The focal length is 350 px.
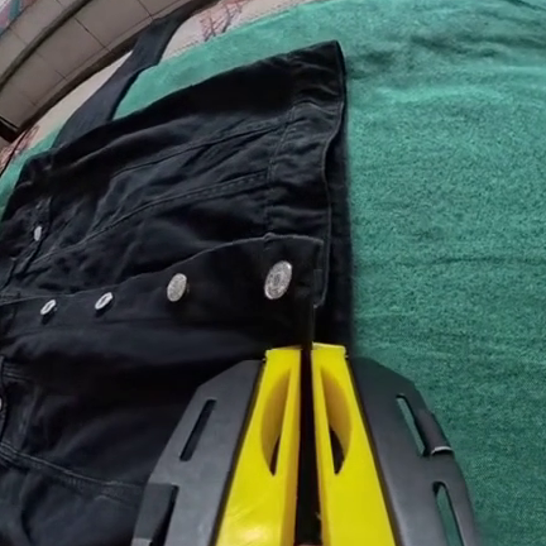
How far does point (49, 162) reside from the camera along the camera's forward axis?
21.37 inches

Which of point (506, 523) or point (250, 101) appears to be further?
point (250, 101)

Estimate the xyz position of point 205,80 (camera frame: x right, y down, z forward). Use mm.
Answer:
(-87, -242, 420)

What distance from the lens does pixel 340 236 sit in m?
0.246

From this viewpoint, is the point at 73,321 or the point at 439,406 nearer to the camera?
the point at 439,406

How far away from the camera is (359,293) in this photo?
230 millimetres

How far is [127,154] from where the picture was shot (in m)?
0.437

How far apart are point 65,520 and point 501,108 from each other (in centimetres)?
54.8

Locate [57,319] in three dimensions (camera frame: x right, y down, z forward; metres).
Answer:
(-0.247, 0.040, 0.368)

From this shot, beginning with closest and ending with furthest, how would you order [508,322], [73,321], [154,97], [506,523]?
[506,523], [508,322], [73,321], [154,97]

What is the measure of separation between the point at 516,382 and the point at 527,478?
0.183 feet

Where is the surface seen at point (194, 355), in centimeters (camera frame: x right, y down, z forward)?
(-5.8, 5.8, 24.9)

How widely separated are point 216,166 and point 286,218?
119mm

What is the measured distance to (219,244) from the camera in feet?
0.941

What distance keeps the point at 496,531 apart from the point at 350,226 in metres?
0.221

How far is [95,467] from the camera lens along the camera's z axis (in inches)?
10.58

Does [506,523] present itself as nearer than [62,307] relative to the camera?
Yes

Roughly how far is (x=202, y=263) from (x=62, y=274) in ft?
0.828

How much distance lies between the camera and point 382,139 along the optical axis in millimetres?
287

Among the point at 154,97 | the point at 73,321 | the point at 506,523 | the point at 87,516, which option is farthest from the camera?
the point at 154,97

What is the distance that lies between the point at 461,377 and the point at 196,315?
0.191m

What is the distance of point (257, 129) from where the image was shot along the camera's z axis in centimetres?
34.4

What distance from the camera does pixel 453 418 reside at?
170 mm
